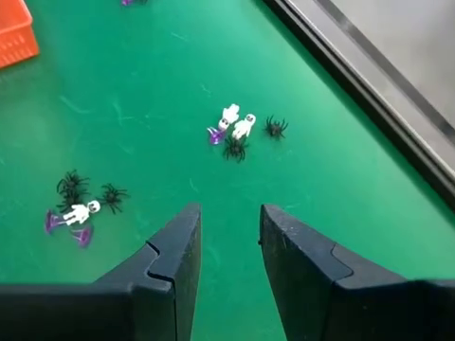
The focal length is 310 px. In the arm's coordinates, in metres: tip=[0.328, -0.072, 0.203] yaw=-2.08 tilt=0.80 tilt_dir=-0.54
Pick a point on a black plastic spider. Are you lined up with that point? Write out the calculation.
Black plastic spider: pixel (277, 127)
Spot straight below the gripper: (211, 281)
Error right in the picture: about 0.081 m
Error up in the picture: about 0.176 m
Picture right, in the arm's axes = (cos(yaw), sin(yaw)) = (cos(-2.08), sin(-2.08)) = (-0.487, -0.873)
Picture up, in the arm's axes = (-sin(yaw), cos(yaw)) = (0.873, -0.487)
Move = error right * picture right + error up * picture up = 0.081 * (-0.487, -0.873) + 0.176 * (0.873, -0.487) = (0.114, -0.156) m
New position = tip + move = (0.328, -0.072) + (0.114, -0.156) = (0.442, -0.228) m
Distance to move = sqrt(0.114^2 + (-0.156)^2) = 0.193 m
Lined up (within 0.02 m)? 0.193 >= 0.02, so no
